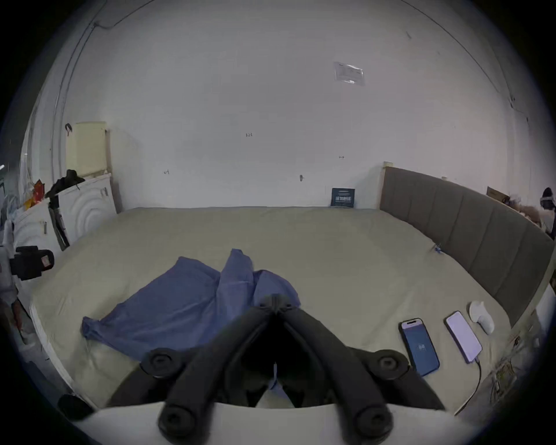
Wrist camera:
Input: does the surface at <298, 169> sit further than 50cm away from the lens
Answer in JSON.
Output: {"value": true}
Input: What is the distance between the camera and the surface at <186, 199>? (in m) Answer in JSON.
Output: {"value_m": 1.083}
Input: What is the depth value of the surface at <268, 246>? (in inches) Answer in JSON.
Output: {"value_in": 23.4}
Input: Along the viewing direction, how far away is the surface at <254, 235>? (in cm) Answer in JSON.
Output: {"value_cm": 67.1}
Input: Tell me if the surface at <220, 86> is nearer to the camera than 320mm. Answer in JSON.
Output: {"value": false}
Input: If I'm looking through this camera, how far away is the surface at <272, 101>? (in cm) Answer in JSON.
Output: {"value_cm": 85.1}
